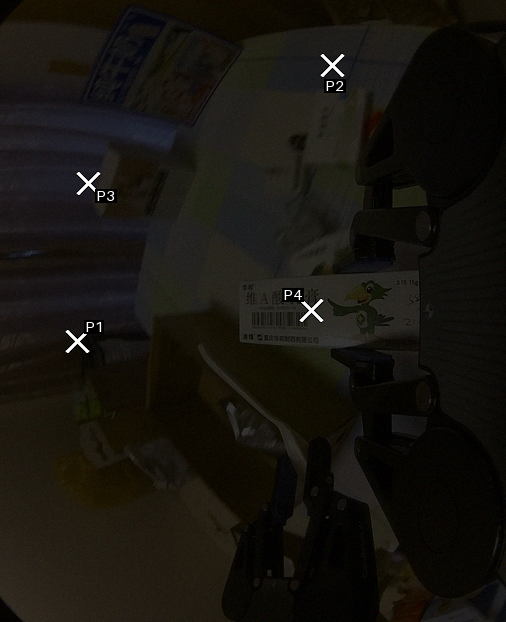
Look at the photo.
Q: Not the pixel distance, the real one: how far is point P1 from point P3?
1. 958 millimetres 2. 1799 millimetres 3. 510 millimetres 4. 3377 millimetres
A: 1. 958 millimetres
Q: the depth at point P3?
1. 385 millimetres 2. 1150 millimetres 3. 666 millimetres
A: 2. 1150 millimetres
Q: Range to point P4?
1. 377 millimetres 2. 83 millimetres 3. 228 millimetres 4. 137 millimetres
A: 4. 137 millimetres
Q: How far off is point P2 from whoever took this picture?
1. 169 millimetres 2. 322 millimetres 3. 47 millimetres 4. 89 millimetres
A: 2. 322 millimetres
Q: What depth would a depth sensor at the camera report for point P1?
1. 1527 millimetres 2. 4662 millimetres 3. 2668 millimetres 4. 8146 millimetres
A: 1. 1527 millimetres
